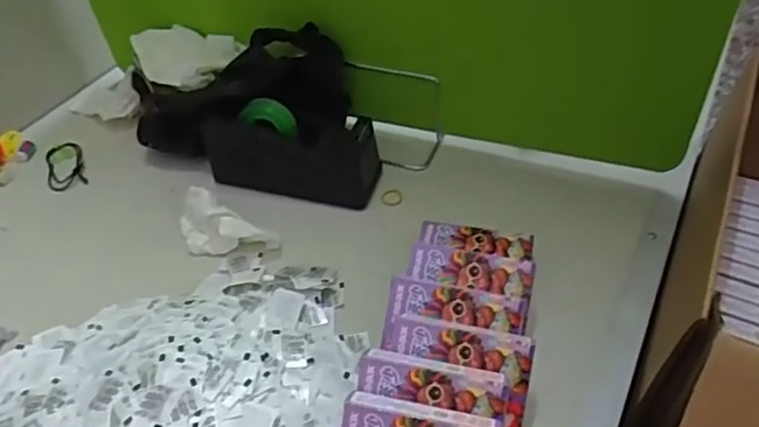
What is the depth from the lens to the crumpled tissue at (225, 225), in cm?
54.5
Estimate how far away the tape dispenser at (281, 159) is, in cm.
58.6
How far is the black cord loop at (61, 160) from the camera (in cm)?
63.3
